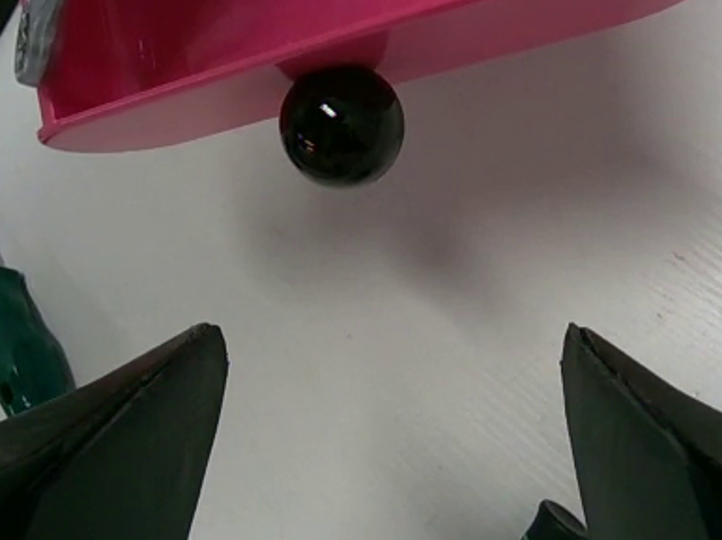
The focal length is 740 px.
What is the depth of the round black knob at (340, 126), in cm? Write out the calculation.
Real size ≈ 2.9 cm
Opposite edges: (281, 136), (403, 116)
Apparent size = √((403 − 281)² + (136 − 116)²) = 124 px
Distance = focal length × real size ÷ apparent size = 740 × 2.9 ÷ 124 = 17.3 cm
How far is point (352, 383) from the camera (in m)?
0.295
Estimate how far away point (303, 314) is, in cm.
31.1
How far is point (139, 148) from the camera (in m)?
0.214
